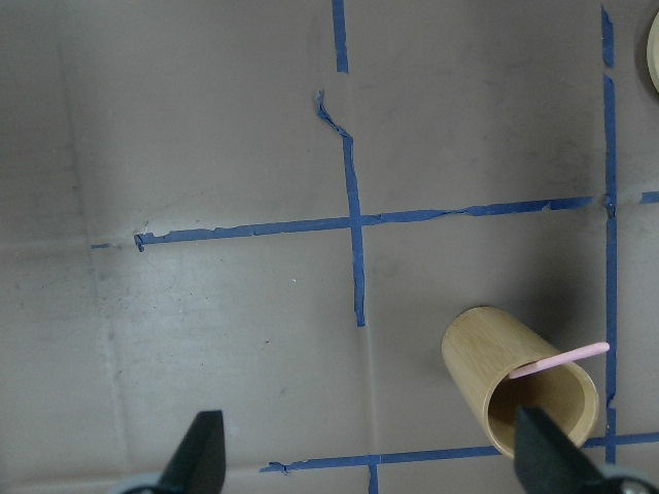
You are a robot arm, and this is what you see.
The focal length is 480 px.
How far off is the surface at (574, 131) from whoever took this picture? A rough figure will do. 43 centimetres
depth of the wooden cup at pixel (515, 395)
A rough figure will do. 42 centimetres
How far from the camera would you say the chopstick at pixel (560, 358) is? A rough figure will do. 32 centimetres
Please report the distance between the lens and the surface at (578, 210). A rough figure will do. 44 centimetres
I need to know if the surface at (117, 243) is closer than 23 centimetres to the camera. no
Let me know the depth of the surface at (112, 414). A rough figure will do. 47 centimetres
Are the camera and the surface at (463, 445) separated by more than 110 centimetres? no
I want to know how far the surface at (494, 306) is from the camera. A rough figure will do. 45 centimetres
